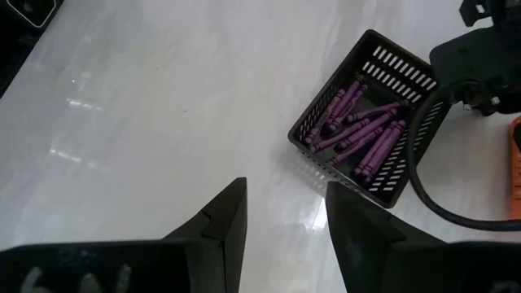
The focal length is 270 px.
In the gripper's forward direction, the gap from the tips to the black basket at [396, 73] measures eight inches.
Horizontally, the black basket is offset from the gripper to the right.
